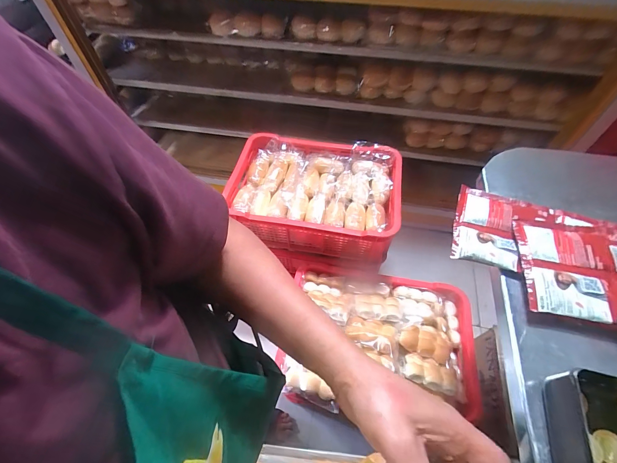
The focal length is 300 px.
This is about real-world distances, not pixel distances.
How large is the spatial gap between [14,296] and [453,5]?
0.960 m

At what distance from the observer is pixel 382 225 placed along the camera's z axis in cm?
82.6

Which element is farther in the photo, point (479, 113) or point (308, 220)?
point (479, 113)

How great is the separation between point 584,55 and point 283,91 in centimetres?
87.1

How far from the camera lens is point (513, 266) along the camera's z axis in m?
0.383

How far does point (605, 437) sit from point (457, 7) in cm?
87.2

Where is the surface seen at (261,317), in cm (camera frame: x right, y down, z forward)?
(-4.4, 8.2, 28.0)

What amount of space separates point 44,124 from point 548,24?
1068 millimetres

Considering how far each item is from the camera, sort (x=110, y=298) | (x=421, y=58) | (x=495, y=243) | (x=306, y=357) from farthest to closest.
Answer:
(x=421, y=58), (x=495, y=243), (x=306, y=357), (x=110, y=298)

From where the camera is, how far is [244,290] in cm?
28.2

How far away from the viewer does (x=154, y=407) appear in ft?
0.564

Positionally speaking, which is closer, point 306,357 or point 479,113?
point 306,357

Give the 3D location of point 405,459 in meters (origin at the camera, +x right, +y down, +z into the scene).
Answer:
(0.059, 0.139, 0.180)

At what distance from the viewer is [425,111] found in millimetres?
1023

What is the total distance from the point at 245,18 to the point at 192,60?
0.552m

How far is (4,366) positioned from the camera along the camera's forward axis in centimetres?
11.7

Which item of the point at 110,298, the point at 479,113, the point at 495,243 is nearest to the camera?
the point at 110,298

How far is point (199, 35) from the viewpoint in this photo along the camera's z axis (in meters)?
0.942

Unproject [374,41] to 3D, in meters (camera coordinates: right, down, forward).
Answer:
(0.193, -0.557, 0.867)

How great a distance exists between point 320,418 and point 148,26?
56.68 inches

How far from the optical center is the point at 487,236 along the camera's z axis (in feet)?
1.348

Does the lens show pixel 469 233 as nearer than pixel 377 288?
Yes

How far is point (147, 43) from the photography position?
4.118 feet
